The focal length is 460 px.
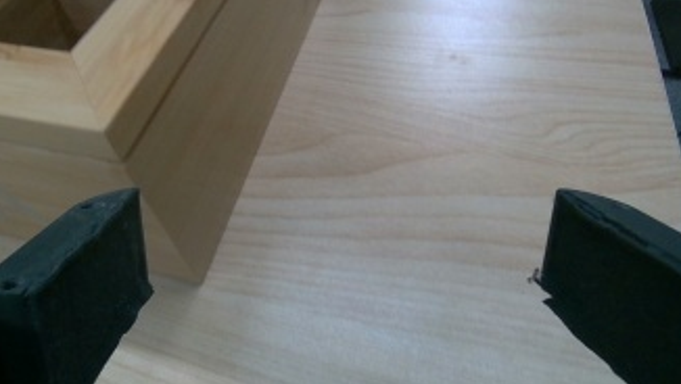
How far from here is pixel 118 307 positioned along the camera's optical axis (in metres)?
0.076

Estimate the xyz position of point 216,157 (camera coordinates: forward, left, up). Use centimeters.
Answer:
(16.3, 4.6, 1.3)

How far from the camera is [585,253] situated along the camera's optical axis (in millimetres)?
83

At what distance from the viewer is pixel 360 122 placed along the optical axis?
0.216 m

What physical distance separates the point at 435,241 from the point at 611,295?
0.335 ft

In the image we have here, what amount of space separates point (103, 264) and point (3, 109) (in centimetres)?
6.3

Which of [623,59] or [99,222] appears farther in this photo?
[623,59]

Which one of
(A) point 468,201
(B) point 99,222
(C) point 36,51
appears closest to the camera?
(B) point 99,222

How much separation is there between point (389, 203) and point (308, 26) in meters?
0.124

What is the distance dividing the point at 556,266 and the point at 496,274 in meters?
0.085

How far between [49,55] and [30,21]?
0.068 metres

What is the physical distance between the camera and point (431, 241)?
0.594 feet

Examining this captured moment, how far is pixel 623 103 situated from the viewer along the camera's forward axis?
22.1cm

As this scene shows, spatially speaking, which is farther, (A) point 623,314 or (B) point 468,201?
(B) point 468,201

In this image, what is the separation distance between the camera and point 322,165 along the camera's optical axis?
202mm

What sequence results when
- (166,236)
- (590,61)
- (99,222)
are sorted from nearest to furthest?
(99,222), (166,236), (590,61)

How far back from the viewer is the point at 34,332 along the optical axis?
0.186ft

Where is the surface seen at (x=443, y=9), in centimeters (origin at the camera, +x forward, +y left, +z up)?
(26.4, -5.9, 10.6)

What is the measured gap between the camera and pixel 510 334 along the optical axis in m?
0.161

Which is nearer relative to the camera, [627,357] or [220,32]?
[627,357]

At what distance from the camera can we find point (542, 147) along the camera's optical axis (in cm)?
20.7

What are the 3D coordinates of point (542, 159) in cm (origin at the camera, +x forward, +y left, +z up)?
(20.3, -8.7, 1.4)

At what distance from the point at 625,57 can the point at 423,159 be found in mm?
126
